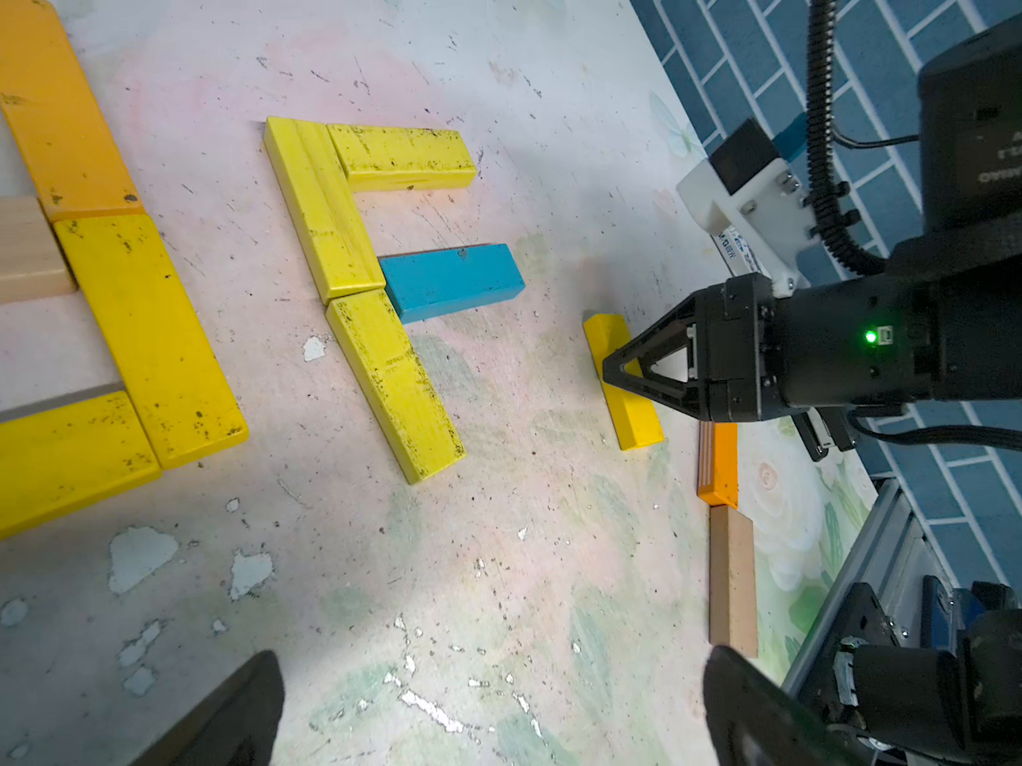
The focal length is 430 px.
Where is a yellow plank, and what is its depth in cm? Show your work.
Location: (121, 264)
Endpoints: (100, 217), (207, 454)
Apparent span = √((207 - 100)² + (454 - 217)²) = 260 px
True span ≈ 9.1 cm
Depth = focal length × true span / apparent span = 430 × 9.1 / 260 = 15.1 cm
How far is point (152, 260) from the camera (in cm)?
16.3
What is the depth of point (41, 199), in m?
0.152
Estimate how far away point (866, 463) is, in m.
0.549
